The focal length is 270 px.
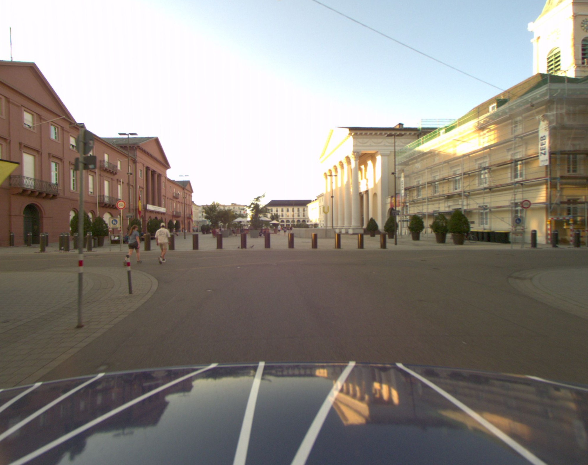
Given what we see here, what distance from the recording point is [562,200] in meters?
24.8

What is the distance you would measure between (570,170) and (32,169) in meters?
48.1

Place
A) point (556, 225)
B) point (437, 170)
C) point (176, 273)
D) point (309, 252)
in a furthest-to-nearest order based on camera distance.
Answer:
point (437, 170) > point (556, 225) > point (309, 252) > point (176, 273)

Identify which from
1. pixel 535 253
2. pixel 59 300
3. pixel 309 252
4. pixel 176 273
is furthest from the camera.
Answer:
pixel 535 253

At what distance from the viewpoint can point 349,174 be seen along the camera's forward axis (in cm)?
5408

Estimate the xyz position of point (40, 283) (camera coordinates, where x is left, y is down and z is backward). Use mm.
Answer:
(7965, 1584, -7439)

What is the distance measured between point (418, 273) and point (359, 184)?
42.2 metres

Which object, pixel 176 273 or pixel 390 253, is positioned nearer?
pixel 176 273

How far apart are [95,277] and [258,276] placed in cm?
575

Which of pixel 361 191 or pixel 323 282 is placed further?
pixel 361 191

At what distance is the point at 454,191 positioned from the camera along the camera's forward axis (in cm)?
3438

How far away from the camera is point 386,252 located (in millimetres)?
17113

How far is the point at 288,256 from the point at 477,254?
1089 centimetres

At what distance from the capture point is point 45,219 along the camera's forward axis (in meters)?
24.0

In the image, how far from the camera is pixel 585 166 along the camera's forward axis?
24955mm

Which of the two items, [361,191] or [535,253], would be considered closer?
[535,253]

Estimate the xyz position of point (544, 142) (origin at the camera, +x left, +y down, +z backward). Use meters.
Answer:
(-19.45, -7.14, -23.63)

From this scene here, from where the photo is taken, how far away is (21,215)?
69.8 feet

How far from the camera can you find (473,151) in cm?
3156

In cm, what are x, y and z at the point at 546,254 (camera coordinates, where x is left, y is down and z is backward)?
(-1421, 122, -1728)

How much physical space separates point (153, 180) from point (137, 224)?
3429 centimetres

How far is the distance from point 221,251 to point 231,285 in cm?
915

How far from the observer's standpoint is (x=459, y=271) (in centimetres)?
1104
